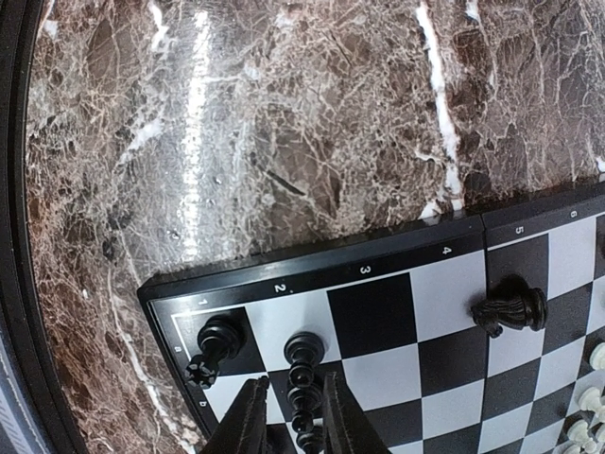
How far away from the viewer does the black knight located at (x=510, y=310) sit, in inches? Approx. 4.1 inches
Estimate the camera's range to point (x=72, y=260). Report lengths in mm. Approx. 142 millimeters
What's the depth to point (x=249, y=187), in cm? Approx. 12.7 centimeters
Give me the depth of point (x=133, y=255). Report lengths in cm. Approx. 13.8 centimeters
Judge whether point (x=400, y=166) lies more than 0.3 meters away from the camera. No
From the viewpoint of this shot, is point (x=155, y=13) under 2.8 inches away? No
